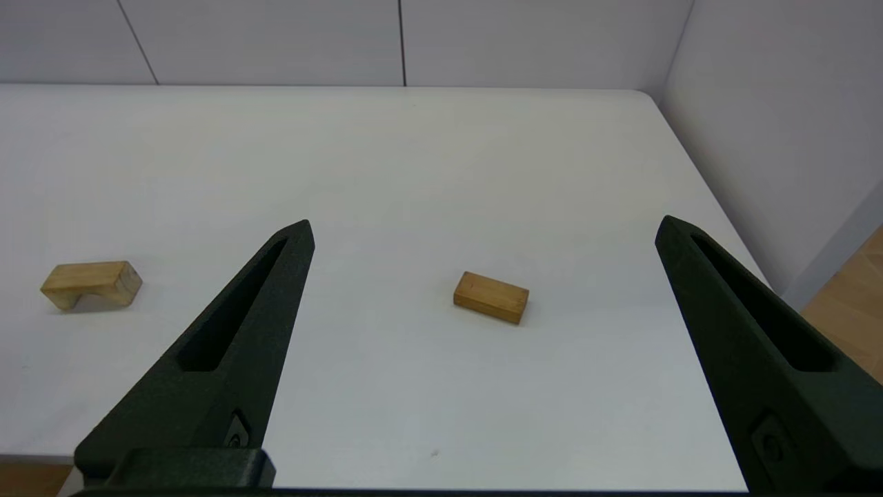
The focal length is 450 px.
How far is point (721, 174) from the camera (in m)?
0.49
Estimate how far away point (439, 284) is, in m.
0.40
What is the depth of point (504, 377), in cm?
33.1
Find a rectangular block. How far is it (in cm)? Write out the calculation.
Position in the image: (491, 296)
Edge pixels: (457, 286), (525, 308)
Size in the image = sqrt((525 - 457)**2 + (308 - 286)**2) = 71 px
Actual size ~ 5.7 cm
Distance from the camera = focal length * actual size / size in the image = 450 * 5.7 / 71 = 36.1 cm
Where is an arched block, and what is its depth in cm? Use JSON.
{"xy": [89, 283], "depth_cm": 36.7}
